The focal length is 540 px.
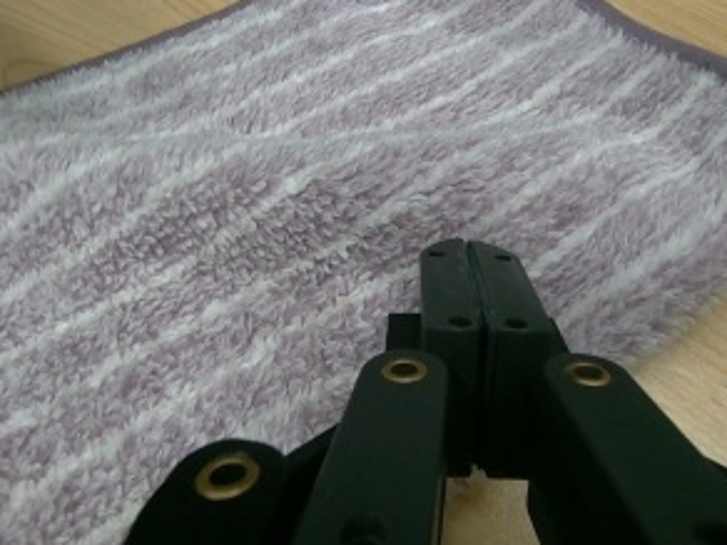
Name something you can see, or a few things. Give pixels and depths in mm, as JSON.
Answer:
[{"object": "towel", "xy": [205, 220], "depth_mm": 120}]

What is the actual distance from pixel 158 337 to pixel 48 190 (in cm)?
5.1

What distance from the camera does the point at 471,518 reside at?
0.10m

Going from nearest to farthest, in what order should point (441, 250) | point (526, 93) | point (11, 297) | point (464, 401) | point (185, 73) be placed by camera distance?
point (464, 401), point (441, 250), point (11, 297), point (526, 93), point (185, 73)

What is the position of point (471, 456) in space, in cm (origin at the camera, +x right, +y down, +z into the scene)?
(1.6, 2.6, 7.6)

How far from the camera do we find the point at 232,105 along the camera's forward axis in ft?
0.50

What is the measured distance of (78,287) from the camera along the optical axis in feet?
0.38

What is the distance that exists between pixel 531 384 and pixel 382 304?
4.0 centimetres

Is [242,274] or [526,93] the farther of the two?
[526,93]

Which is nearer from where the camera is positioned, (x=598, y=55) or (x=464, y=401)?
(x=464, y=401)

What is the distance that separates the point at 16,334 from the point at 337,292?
0.201ft

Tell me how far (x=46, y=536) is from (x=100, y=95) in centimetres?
11.7

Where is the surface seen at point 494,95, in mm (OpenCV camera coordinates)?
(36, -49, 145)

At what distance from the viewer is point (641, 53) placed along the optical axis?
14.2cm

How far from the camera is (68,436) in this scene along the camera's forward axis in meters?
0.10

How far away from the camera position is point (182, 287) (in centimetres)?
11.3

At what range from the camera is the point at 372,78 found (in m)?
0.16

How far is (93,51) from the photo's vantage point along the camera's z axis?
0.18 m
